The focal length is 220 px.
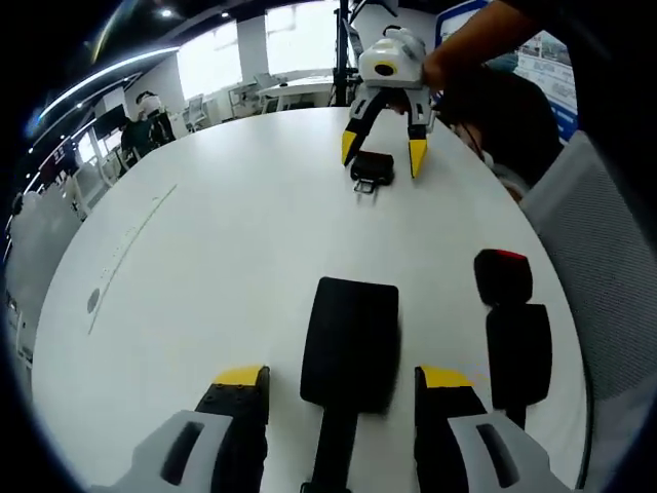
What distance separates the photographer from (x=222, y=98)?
9.626ft

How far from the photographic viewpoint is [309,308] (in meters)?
0.153

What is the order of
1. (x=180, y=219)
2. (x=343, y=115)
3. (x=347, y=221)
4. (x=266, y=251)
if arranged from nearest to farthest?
(x=266, y=251) → (x=347, y=221) → (x=180, y=219) → (x=343, y=115)

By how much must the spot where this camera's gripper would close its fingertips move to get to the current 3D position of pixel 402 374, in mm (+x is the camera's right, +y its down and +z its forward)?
(37, 12, 6)

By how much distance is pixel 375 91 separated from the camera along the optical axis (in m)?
0.223

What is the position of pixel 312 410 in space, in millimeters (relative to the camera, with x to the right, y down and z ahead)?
(-16, 89, 109)

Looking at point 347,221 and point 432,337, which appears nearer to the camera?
point 432,337

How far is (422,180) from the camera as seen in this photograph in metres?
0.257

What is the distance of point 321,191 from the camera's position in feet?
0.794

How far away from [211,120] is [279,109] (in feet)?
9.550

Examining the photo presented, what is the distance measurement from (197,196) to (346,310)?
0.934 ft

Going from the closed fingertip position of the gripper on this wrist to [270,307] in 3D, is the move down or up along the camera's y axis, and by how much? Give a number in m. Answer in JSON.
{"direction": "up", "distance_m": 0.025}

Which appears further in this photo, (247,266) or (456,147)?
(456,147)

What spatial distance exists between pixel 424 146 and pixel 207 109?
473.8 centimetres

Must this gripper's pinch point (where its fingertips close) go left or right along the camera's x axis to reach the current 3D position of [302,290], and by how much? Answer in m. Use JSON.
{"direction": "left", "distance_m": 0.032}

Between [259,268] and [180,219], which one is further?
[180,219]

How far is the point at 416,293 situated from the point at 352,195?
0.435 ft

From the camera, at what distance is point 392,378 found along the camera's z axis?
0.120 metres

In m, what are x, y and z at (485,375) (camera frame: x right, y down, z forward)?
(0.102, 0.079, 0.113)

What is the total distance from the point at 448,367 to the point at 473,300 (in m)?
0.061

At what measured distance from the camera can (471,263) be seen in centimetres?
17.3

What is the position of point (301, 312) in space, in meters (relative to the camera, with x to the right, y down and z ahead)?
(-0.028, 0.035, 0.151)

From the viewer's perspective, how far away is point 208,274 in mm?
174

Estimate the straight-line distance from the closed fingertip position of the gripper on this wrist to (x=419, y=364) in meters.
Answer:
0.050

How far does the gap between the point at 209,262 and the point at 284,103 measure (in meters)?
2.027

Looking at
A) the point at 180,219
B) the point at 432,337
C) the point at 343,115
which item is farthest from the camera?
the point at 343,115

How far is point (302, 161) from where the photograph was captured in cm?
29.5
